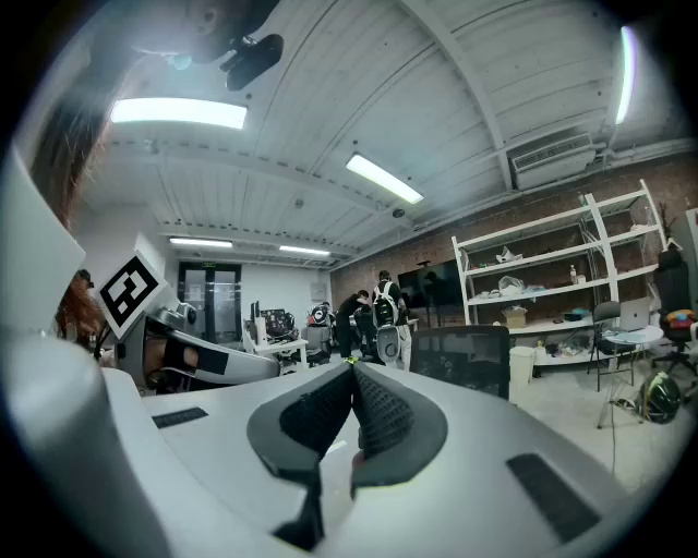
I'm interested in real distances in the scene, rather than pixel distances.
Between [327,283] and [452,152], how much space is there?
5.27 metres

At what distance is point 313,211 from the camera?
9.836ft

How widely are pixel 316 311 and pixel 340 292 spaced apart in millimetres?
3017

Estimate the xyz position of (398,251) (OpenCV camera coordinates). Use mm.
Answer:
(1108, -804, 3998)

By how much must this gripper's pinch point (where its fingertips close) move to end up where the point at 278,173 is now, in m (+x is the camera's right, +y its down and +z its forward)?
(-0.935, -1.430, 1.646)

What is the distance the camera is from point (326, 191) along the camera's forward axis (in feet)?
7.12

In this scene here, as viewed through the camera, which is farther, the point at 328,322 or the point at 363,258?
the point at 363,258

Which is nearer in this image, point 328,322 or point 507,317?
point 507,317

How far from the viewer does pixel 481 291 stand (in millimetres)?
2495

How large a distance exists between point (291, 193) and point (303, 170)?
1.806 ft

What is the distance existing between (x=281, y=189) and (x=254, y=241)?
5.685 feet

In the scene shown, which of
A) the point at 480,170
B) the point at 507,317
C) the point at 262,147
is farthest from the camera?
the point at 480,170

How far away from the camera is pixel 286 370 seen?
2881mm

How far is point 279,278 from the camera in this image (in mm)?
5263

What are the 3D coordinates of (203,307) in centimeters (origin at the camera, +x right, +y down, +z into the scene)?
(-453.3, 73.2, 396.6)

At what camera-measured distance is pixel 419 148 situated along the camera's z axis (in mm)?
1685

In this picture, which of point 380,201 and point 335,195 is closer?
point 335,195

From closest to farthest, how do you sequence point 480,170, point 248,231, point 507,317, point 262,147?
point 262,147 < point 507,317 < point 480,170 < point 248,231

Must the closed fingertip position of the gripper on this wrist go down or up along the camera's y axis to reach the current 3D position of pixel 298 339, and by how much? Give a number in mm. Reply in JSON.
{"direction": "down", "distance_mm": 672}

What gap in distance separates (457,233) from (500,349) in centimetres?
300.3

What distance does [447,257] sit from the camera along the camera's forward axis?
9.980 feet

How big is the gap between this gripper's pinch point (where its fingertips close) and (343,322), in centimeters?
343.2

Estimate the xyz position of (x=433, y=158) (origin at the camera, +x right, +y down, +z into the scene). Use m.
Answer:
(1.091, -1.719, 1.831)

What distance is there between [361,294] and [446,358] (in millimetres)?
2707

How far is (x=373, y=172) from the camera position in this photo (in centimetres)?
168.4

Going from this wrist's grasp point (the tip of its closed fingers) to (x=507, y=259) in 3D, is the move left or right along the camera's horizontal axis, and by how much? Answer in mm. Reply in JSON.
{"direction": "right", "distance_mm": 2208}

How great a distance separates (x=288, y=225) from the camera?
10.990ft
